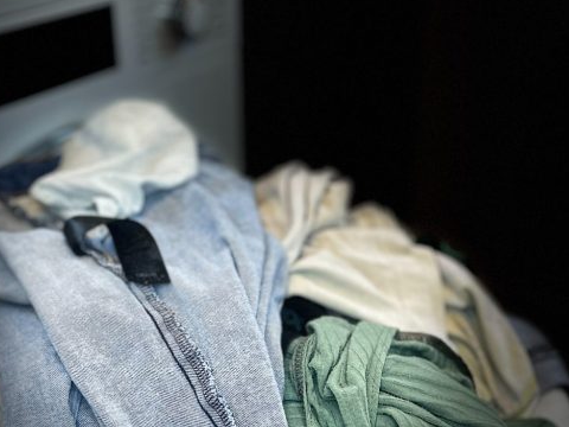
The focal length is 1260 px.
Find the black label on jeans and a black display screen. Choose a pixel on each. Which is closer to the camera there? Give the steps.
Black label on jeans: pixel (126, 247), depth ~ 112.1 cm
Black display screen: pixel (48, 55), depth ~ 137.1 cm
Comparison: 112.1 < 137.1
Answer: black label on jeans
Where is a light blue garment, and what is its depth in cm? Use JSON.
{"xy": [154, 405], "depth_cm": 101.6}
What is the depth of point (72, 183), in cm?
120.0
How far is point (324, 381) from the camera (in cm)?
104.7
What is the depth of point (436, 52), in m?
1.633
